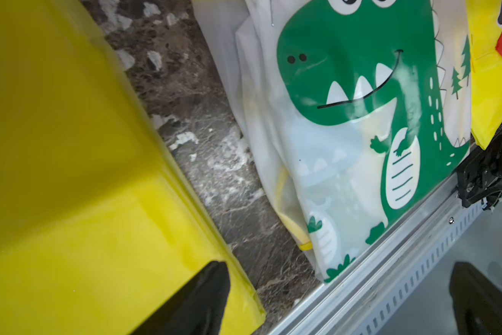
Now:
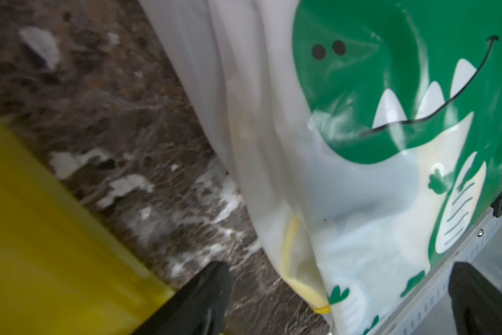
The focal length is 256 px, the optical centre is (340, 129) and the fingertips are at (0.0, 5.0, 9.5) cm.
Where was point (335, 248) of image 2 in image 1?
[308, 184]
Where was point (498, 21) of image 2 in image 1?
[400, 41]
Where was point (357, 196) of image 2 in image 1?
[320, 146]
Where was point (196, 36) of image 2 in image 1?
[226, 54]
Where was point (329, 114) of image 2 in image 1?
[299, 94]
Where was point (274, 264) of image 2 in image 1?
[270, 201]
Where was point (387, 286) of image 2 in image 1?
[353, 228]
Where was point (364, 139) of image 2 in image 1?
[321, 110]
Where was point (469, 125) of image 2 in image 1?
[395, 107]
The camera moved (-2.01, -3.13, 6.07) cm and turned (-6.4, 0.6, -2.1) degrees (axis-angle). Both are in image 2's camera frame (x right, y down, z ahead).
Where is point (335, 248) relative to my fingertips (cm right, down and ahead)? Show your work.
Match in image 1: (308, 184)
Lens distortion: small
Without the rotation = (308, 184) rotated by (6.4, -0.6, 2.1) degrees = (304, 153)
Disparity in y = 153 − 248 = -95 px
Pixels from centre = 153 − 129 = 24 px
Depth = (focal length × move down − pixels from centre × move ahead) ÷ disparity = (256 × (-3.13) − 24 × 6.07) ÷ (-95) = (-801.28 − 145.68) ÷ (-95) = -946.96 ÷ (-95) = 10.0 cm
Right of the camera ≈ -0.2 cm
Down from the camera ≈ 4.3 cm
Offset = (right, down, depth) − fingertips = (-0.2, 4.3, 10.0) − (0.0, 5.0, 9.5) = (-0.2, -0.7, 0.5) cm
Would the fingertips close on that exact spot? maybe
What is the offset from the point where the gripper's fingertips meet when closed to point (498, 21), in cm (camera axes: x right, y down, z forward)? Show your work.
Match in image 1: (400, 41)
Lens distortion: small
Without the rotation = (400, 41) rotated by (6.4, -0.6, 2.1) degrees = (404, 10)
Disparity in x = 404 − 498 = -94 px
Pixels from centre = 404 − 340 = 64 px
Depth = (focal length × move right − pixels from centre × move ahead) ÷ disparity = (256 × (-2.01) − 64 × 6.07) ÷ (-94) = (-514.56 − 388.48) ÷ (-94) = -903.04 ÷ (-94) = 9.6 cm
Right of the camera ≈ 6.0 cm
Down from the camera ≈ -3.8 cm
Offset = (right, down, depth) − fingertips = (6.0, -3.8, 9.6) − (0.0, 5.0, 9.5) = (6.0, -8.8, 0.1) cm
Would the fingertips close on that exact spot? no
